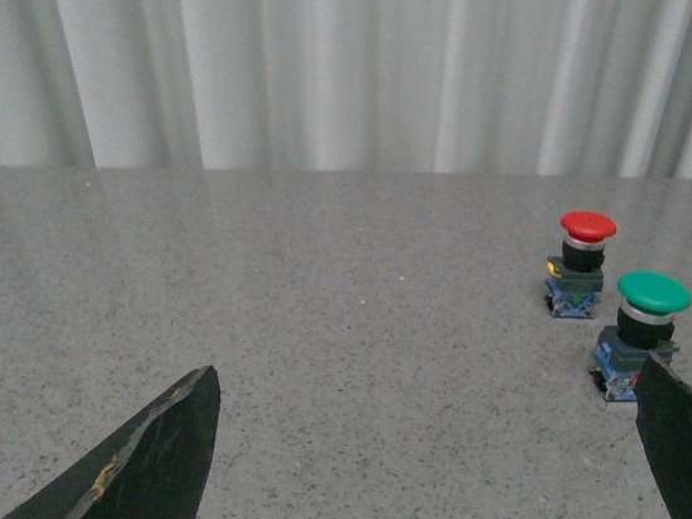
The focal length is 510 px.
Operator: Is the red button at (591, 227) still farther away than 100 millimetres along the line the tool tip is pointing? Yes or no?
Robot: yes
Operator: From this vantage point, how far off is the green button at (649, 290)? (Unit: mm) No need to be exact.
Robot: about 286 millimetres
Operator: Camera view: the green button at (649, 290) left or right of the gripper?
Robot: right
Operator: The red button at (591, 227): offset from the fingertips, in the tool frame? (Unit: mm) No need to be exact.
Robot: right 145 millimetres; down 80 millimetres; forward 244 millimetres
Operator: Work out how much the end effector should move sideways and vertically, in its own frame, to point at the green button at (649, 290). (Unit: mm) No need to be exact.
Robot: right 149 millimetres; down 83 millimetres
